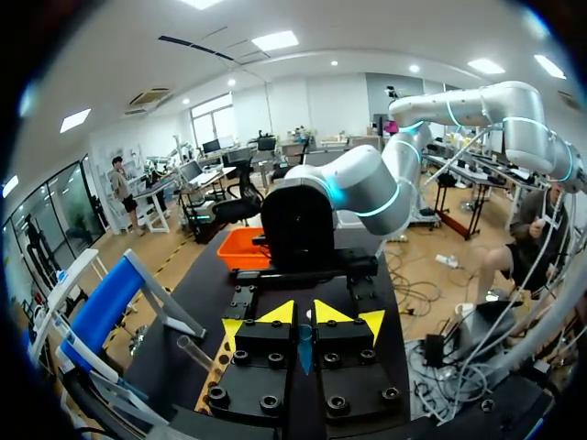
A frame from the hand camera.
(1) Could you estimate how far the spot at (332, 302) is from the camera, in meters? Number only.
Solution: 0.47
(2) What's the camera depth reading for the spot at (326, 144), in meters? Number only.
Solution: 3.26
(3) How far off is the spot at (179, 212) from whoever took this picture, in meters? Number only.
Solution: 2.89
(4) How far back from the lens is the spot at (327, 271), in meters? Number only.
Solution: 0.18
